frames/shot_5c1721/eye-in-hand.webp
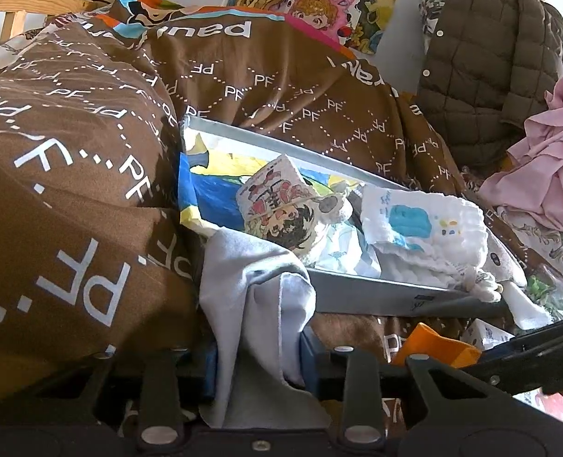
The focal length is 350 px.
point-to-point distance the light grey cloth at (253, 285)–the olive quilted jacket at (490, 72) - 94.3 cm
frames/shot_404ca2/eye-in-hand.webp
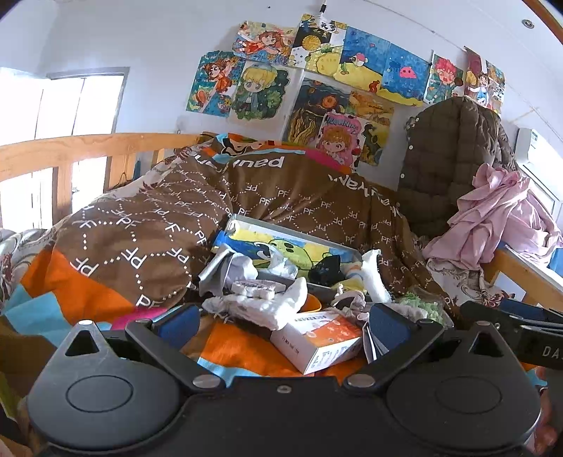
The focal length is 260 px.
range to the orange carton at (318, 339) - 31.0 cm
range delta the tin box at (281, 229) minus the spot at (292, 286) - 29.7 cm
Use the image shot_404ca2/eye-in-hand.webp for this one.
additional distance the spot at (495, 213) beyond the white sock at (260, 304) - 30.3 cm
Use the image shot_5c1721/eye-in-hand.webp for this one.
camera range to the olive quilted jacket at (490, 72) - 73.8 cm
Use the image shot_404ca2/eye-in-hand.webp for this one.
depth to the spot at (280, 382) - 6.0 cm
